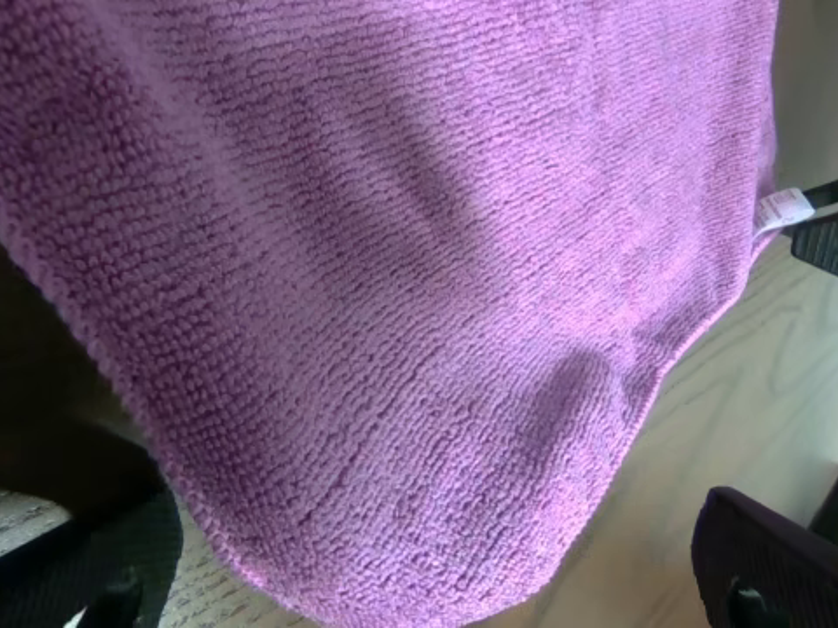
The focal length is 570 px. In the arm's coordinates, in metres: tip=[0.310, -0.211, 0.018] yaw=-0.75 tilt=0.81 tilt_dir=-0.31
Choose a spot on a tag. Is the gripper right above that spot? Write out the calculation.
Tag: at (784, 208)
Spot straight below the gripper: (388, 497)
Offset right in the image ≈ 0.200 m
Offset up in the image ≈ 0.059 m
Image right, in the arm's axes = (cos(yaw), sin(yaw)) = (cos(-0.75), sin(-0.75)) = (0.732, -0.682)
Image up, in the arm's axes = (-sin(yaw), cos(yaw)) = (0.682, 0.732)
Move = offset right × image right + offset up × image up = 0.200 × (0.732, -0.682) + 0.059 × (0.682, 0.732) = (0.187, -0.093) m
New position = tip + move = (0.310, -0.211) + (0.187, -0.093) = (0.497, -0.304) m
Distance to move = √(0.187² + (-0.093)²) = 0.209 m
Lined up (within 0.02 m)? 0.209 ≥ 0.02, so no
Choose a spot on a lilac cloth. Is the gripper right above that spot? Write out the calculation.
Lilac cloth: at (369, 215)
Spot straight below the gripper: (388, 497)
Offset right in the image ≈ 0.008 m (measured parallel to the ground, though from here the point appears left of the landing spot)
Offset up in the image ≈ 0.051 m
Image right, in the arm's axes = (cos(yaw), sin(yaw)) = (cos(-0.75), sin(-0.75)) = (0.732, -0.682)
Image up, in the arm's axes = (-sin(yaw), cos(yaw)) = (0.682, 0.732)
Move = offset right × image right + offset up × image up = 0.008 × (0.732, -0.682) + 0.051 × (0.682, 0.732) = (0.041, 0.032) m
New position = tip + move = (0.310, -0.211) + (0.041, 0.032) = (0.351, -0.179) m
Distance to move = √(0.041² + 0.032²) = 0.052 m
Lined up (within 0.02 m)? 0.052 ≥ 0.02, so no
